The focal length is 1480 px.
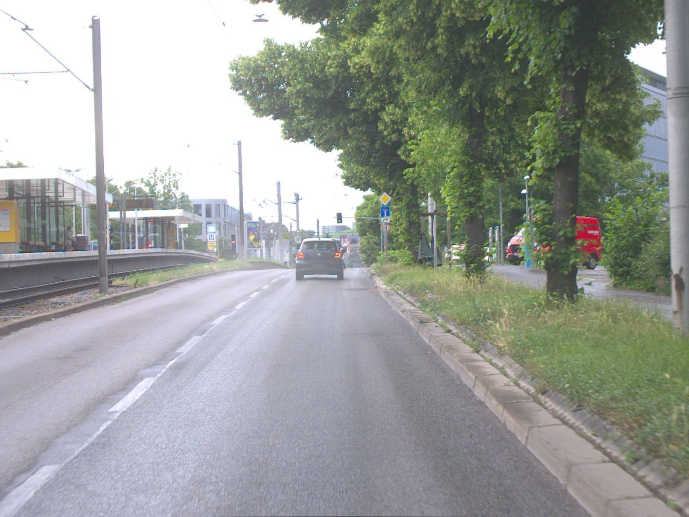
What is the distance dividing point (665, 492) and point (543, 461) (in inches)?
90.2

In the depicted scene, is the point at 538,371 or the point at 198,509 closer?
the point at 198,509

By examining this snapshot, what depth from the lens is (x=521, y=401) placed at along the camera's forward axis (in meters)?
12.2

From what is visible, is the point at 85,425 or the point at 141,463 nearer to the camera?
the point at 141,463

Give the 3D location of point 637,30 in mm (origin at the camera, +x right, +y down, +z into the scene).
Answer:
(4423, -3412, 22281)

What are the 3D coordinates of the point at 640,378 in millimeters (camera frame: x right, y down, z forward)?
(2297, 920, 11480)

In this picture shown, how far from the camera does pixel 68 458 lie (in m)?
10.2

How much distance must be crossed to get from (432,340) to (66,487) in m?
11.9

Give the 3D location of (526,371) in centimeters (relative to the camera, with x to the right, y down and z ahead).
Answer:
(171, 105, 1387)

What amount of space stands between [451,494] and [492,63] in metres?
21.8

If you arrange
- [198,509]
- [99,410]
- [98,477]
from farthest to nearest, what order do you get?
[99,410], [98,477], [198,509]

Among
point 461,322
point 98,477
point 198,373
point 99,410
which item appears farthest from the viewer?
point 461,322

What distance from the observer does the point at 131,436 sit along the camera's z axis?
11288 millimetres

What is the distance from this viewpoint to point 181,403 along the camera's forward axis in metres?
13.5

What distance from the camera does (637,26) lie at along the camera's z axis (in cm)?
2224

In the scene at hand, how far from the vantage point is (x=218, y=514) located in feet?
27.2

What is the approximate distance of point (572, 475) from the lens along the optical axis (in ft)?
29.7

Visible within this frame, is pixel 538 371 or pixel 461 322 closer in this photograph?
pixel 538 371

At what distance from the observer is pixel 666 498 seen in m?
7.72

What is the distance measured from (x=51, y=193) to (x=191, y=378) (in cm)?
4651

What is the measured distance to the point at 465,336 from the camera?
63.1 ft

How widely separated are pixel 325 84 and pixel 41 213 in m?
16.7

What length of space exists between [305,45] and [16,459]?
41219 millimetres
